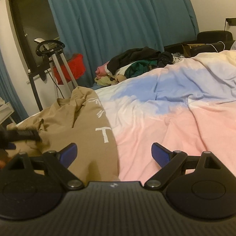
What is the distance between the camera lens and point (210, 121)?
0.681 feet

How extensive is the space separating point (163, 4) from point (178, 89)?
5.150 ft

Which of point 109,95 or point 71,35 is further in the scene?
point 71,35

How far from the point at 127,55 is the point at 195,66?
77.3 cm

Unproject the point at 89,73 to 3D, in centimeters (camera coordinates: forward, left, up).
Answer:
(141.5, 31.4, 49.4)

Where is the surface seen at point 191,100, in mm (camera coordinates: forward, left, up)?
(286, -176, 41)

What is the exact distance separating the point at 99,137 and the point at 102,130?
0.067 ft

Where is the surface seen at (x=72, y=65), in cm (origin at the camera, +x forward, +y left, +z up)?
(108.6, 40.6, 46.4)

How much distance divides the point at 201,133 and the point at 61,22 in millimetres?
1602

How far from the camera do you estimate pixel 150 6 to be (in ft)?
3.706

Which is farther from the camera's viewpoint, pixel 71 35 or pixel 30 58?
pixel 30 58

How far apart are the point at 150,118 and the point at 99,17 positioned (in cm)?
145.9

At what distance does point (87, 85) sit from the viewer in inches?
57.03

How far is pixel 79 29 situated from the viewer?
1202mm

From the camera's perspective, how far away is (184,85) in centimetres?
35.5

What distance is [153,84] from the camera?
0.414 m

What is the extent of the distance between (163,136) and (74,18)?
1543mm

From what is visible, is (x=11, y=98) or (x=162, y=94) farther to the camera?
(x=11, y=98)

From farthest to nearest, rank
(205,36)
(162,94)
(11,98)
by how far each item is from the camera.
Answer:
(11,98), (205,36), (162,94)

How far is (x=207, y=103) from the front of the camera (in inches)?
9.96

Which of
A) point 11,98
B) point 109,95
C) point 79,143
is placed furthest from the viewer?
point 11,98

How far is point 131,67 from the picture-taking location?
106.4 centimetres

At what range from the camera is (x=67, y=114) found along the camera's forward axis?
0.372 metres
